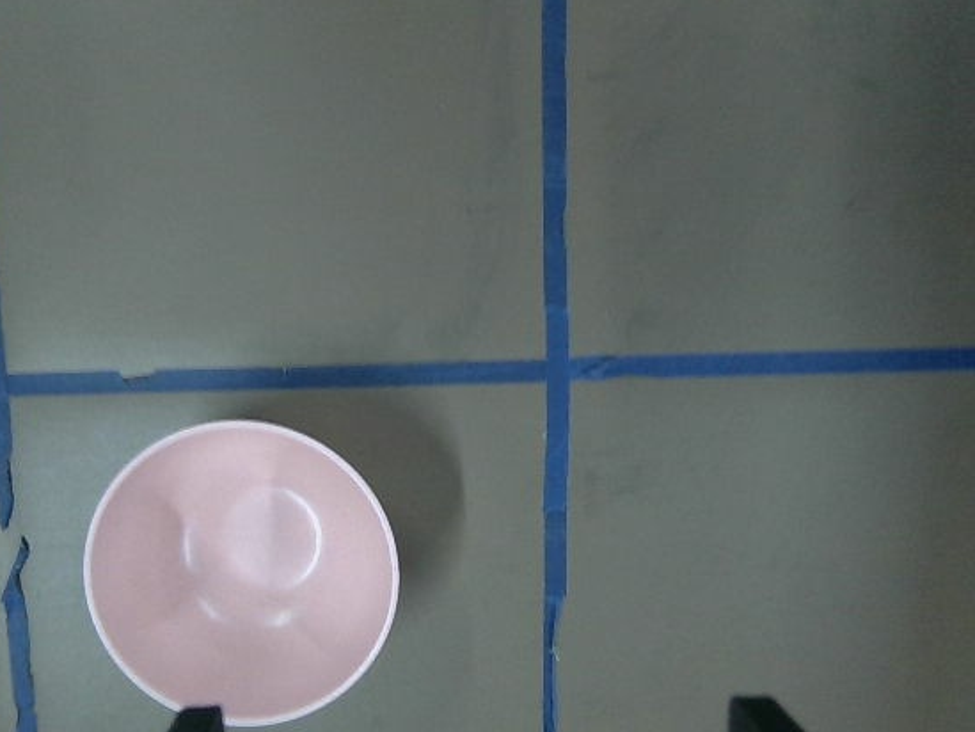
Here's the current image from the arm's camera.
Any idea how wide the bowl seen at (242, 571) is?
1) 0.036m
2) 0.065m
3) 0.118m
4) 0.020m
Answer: 3
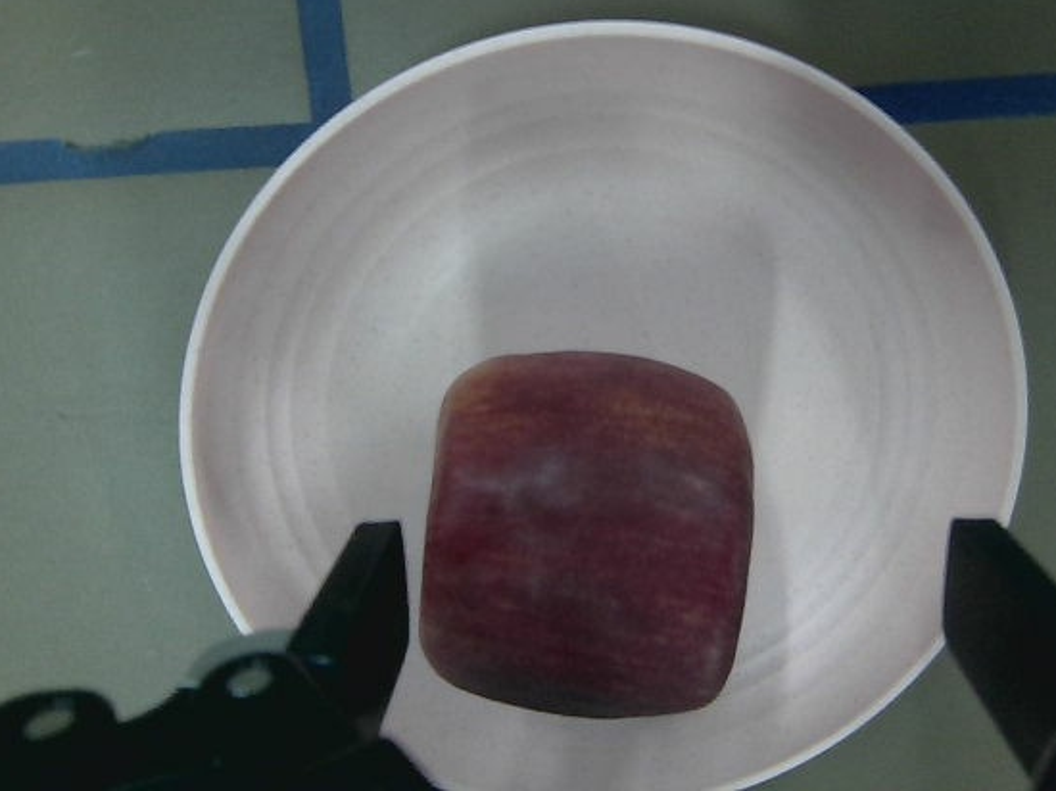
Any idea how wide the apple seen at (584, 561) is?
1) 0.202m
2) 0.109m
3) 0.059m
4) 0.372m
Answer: 3
